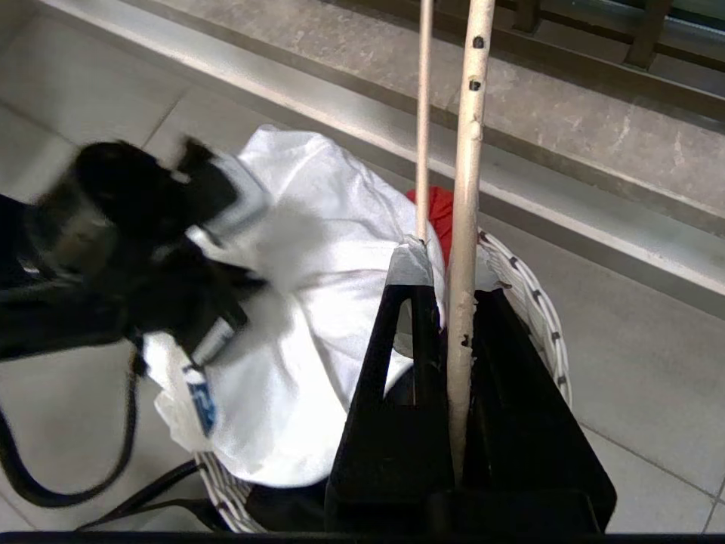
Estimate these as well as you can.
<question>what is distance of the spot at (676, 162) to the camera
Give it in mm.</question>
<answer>Approximately 497 mm.</answer>
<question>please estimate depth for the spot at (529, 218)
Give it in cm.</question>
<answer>Depth: 75.6 cm.</answer>
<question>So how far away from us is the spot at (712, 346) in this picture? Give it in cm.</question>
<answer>Looks like 66.8 cm.</answer>
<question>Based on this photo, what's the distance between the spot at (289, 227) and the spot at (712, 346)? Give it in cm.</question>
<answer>Close to 63.1 cm.</answer>
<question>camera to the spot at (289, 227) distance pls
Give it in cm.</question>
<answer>Around 42.3 cm.</answer>
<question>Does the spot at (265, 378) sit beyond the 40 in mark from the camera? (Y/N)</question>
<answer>N</answer>
